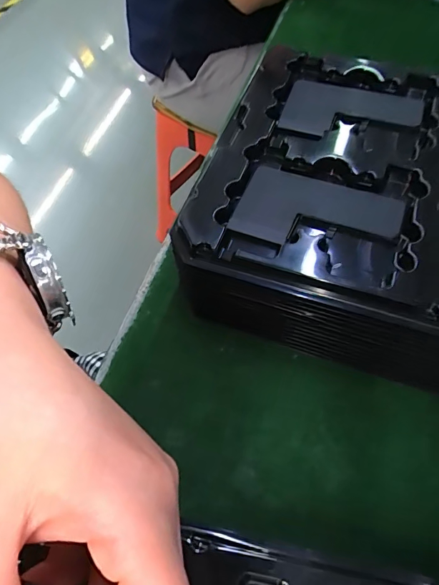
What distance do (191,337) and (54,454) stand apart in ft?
0.580

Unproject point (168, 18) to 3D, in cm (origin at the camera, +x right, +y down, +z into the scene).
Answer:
(-9.3, -49.7, 74.9)

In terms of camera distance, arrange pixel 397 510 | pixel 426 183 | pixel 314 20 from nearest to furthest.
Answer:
pixel 397 510 < pixel 426 183 < pixel 314 20

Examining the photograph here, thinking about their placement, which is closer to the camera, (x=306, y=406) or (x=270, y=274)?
(x=270, y=274)

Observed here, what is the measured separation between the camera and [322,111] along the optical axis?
0.294 m

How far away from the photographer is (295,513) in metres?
0.230

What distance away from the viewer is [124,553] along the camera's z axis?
0.351 ft

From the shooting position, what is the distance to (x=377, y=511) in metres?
0.227

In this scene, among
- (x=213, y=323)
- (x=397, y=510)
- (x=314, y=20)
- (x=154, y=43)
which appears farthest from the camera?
(x=154, y=43)

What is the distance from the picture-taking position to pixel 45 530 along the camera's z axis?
0.113 m

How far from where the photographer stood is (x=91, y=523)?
0.109 m

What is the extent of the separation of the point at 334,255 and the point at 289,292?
1.31 inches

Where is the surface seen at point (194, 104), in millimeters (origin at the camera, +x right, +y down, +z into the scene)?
(-48, -354, 780)

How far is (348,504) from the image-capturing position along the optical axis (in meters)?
0.230

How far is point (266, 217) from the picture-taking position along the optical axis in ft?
0.810

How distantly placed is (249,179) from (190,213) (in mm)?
49

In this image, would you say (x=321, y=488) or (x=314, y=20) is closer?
(x=321, y=488)

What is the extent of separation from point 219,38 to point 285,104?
501 millimetres

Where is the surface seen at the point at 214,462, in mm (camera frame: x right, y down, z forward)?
(-3, 101, 246)

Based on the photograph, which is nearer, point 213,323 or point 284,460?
point 284,460

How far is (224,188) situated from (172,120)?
724 millimetres

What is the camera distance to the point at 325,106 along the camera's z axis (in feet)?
0.971

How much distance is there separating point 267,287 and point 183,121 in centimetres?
73.8
